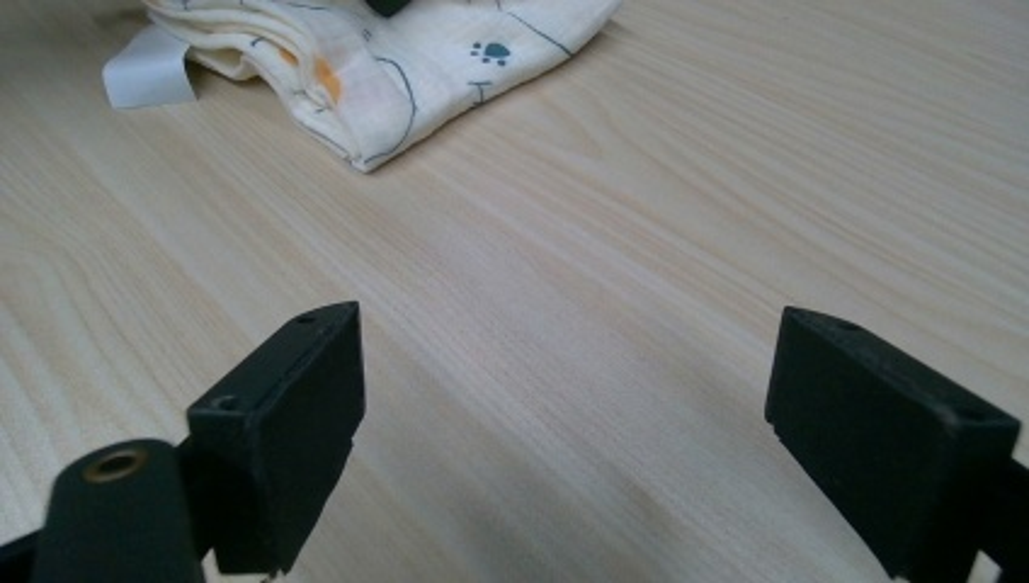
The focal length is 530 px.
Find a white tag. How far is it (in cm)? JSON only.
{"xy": [149, 66], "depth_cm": 19.0}
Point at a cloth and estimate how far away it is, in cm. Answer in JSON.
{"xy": [401, 57], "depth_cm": 20.0}
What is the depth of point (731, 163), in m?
0.196
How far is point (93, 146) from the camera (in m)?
0.182
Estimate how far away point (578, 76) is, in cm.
22.1
